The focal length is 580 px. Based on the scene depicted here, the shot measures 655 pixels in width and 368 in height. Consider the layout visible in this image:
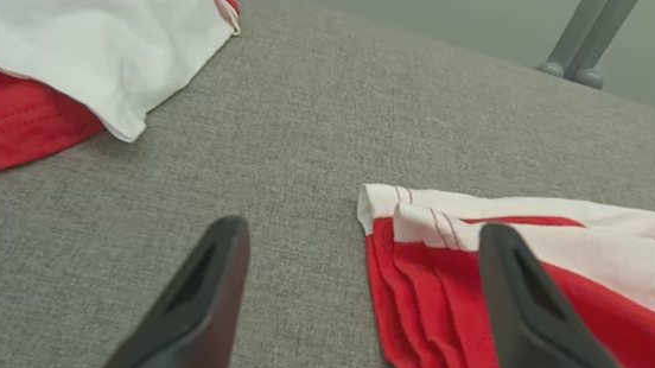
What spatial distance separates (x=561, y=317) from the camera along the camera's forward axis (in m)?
0.085

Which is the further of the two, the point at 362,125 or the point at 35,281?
the point at 362,125

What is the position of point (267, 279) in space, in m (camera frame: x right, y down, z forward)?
(-0.019, 0.030, 0.179)

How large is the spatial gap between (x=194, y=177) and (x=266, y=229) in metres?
0.032

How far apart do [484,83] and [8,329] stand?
260 millimetres

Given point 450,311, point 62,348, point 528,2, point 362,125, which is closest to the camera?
point 62,348

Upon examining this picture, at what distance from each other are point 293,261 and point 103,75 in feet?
0.299

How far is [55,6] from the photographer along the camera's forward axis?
208 millimetres

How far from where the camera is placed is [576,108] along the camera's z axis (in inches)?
12.92

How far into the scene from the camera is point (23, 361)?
0.143 metres

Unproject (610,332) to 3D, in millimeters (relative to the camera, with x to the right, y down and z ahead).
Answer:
(94, 49, 186)

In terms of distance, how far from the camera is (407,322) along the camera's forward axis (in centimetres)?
17.4

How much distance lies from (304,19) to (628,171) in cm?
18.8

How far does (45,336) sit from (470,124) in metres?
0.204

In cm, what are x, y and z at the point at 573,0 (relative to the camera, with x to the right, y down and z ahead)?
(26.3, -19.6, 61.7)

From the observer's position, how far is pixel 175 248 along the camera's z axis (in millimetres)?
178

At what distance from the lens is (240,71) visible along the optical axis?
0.259 m

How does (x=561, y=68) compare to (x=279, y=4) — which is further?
(x=561, y=68)

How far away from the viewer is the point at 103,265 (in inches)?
6.63

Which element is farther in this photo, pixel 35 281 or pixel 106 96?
pixel 106 96

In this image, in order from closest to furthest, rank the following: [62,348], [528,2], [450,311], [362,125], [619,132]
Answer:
[62,348] < [450,311] < [362,125] < [619,132] < [528,2]

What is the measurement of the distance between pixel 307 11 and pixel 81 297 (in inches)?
8.98

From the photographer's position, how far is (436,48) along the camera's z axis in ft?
1.155
